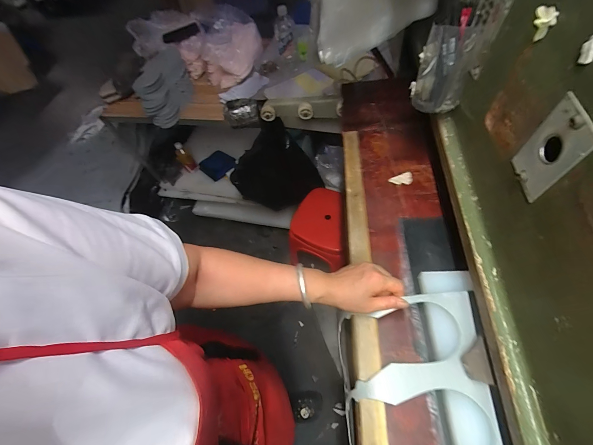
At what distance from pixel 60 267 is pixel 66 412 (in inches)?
3.47

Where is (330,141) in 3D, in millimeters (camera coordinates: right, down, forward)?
(164, -395, 1293)

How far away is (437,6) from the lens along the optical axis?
509 millimetres

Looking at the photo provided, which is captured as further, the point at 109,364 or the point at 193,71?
the point at 193,71

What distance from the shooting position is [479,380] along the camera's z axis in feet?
1.079

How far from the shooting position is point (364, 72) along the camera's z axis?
3.340ft

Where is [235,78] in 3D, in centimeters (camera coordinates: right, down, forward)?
(-25.3, -59.3, 110.0)

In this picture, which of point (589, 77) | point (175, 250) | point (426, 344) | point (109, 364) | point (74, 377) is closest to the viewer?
point (74, 377)

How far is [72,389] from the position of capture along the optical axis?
16.7cm

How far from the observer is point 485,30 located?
364 millimetres

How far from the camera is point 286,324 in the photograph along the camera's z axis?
4.146 ft

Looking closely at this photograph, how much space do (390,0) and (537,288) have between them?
458mm

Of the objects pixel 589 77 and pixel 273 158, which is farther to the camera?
pixel 273 158

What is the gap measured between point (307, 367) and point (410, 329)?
87.4 centimetres

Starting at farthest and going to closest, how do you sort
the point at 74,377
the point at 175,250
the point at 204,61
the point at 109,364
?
1. the point at 204,61
2. the point at 175,250
3. the point at 109,364
4. the point at 74,377

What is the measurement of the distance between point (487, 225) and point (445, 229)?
105 millimetres

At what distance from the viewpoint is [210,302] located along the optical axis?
0.372 meters

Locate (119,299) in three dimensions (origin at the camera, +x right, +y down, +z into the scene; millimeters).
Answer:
(-142, 62, 214)

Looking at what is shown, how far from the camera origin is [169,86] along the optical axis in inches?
39.73

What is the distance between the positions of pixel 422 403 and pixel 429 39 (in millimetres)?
523

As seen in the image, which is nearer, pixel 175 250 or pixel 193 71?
pixel 175 250

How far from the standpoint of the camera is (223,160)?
1.371 m

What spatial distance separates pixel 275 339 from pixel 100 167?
125.7 centimetres
